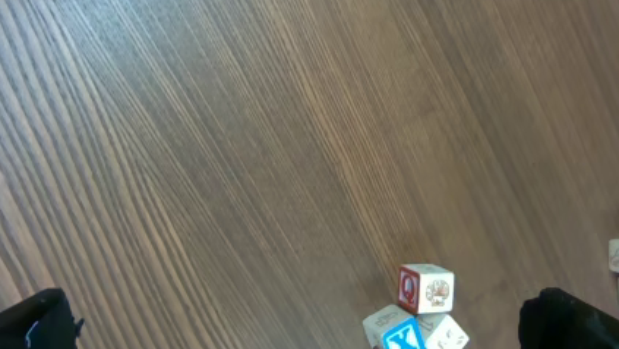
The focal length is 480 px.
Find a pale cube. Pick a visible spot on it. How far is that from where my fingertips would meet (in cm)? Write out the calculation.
Where the fingertips would meet: pixel (300, 314), depth ~ 9.5 cm
Pale cube: pixel (442, 333), depth ~ 35.5 cm
Ahead = object depth - fingertip depth = 35.5 - 9.5 = 26.0 cm
Right of the fingertips ~ 10.4 cm
Down from the fingertips ~ 10.7 cm
Straight-line distance = sqrt(ahead**2 + right**2 + down**2) = sqrt(26.0**2 + 10.4**2 + 10.7**2) = 30.0 cm
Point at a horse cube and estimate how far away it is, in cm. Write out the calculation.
Position in the image: (426, 282)
Edges: (400, 288), (452, 288)
Span in pixels = 452 - 400 = 52 px
Physical span ~ 3.9 cm
Depth = focal length * physical span / span in pixels = 480 * 3.9 / 52 = 36.0 cm
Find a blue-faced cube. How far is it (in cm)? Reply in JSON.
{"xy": [389, 327], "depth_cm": 34.1}
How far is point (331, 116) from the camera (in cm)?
35.6
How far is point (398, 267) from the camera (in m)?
0.376
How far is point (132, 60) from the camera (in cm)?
30.9
